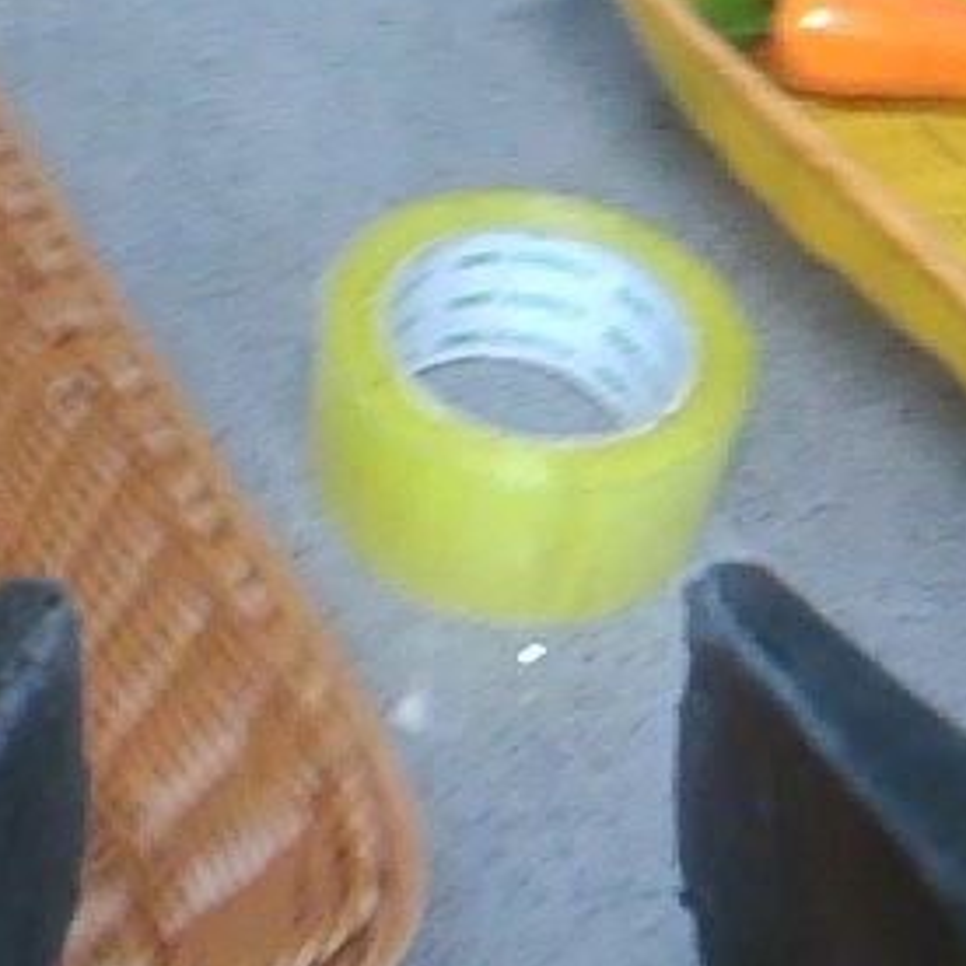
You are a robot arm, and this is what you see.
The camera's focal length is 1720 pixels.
- width of the tape: 101 millimetres
- range to the orange carrot: 560 millimetres
- distance camera to the tape: 400 millimetres
